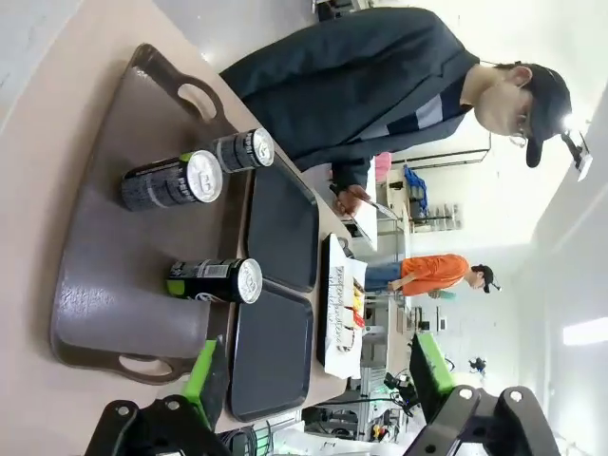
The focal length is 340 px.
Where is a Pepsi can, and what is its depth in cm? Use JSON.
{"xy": [217, 279], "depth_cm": 37.7}
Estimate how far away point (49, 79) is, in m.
0.260
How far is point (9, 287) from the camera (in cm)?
22.2
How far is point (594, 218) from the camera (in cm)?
302.3
